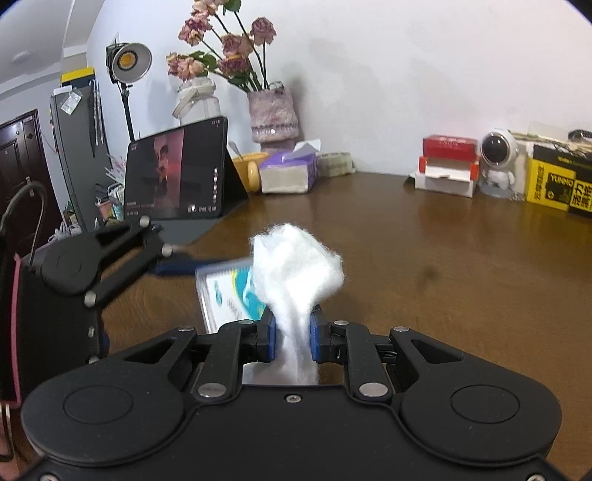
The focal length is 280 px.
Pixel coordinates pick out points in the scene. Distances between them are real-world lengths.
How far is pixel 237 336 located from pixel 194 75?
72.5 centimetres

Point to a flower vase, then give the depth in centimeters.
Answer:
(272, 115), 64.6 centimeters

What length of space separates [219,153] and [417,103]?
1.424 feet

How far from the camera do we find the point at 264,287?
0.402ft

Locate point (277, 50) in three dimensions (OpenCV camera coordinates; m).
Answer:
(-0.044, -0.569, 0.654)

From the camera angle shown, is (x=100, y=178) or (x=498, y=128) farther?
(x=100, y=178)

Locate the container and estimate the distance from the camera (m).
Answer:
[229,296], 0.168 m

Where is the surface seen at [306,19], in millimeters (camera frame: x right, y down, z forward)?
(38, -607, 550)

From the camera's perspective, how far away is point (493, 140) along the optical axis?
0.382 meters

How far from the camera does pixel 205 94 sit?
1.801 ft

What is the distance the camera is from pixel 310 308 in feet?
0.391

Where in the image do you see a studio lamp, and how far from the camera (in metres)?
(131,61), 0.810 metres

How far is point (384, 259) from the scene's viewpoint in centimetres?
28.7

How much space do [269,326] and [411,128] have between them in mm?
595

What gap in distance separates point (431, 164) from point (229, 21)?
742mm

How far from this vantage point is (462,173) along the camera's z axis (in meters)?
0.412

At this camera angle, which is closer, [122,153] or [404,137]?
[404,137]

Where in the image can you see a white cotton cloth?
[296, 274]

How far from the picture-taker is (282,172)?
0.524m

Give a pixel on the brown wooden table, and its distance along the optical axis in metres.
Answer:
(444, 266), 0.256 metres

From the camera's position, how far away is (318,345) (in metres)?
0.092

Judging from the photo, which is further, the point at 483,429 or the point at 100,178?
the point at 100,178

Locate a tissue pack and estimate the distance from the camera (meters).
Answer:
(289,174), 0.522 meters
